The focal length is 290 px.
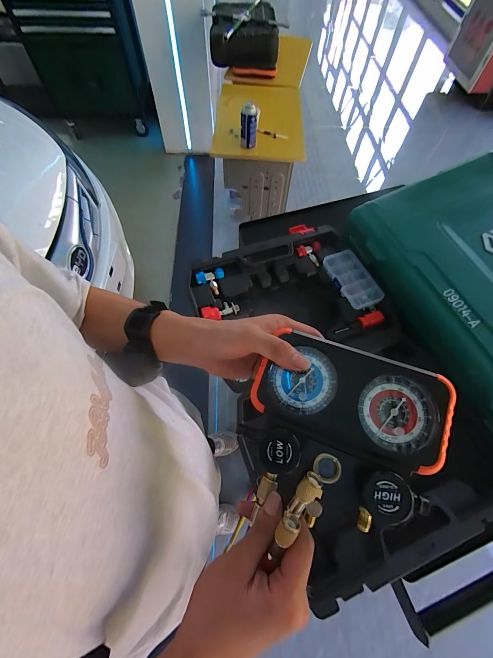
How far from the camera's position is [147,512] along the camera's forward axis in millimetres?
250

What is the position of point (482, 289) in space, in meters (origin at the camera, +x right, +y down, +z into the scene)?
(0.403, -0.067, 0.487)

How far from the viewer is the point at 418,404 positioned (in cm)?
24.3

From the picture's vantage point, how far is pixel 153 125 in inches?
88.47

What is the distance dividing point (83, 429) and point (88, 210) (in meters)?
1.180

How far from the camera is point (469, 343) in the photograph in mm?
446

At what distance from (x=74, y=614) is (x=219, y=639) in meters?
0.096

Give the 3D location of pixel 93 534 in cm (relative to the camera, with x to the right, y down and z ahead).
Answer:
(-10.3, 13.9, 19.3)

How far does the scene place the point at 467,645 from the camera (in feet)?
3.628

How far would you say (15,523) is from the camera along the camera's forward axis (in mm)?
150

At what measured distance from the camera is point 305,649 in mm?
1177

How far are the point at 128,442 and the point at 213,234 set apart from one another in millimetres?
2223

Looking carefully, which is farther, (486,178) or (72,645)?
(486,178)

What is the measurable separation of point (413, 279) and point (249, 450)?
0.403 meters

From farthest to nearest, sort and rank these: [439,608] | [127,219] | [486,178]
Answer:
[127,219]
[486,178]
[439,608]

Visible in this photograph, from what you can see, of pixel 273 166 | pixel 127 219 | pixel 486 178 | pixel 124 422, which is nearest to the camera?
pixel 124 422

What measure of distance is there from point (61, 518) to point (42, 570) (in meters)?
0.024

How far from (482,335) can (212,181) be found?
2.205m

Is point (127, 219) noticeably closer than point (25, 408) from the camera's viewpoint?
No

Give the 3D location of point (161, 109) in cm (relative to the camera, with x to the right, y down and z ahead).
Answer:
(-63.3, -162.5, 212.0)

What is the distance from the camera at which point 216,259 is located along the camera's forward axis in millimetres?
578

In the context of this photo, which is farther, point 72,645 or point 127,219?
point 127,219

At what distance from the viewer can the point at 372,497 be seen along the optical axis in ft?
0.666
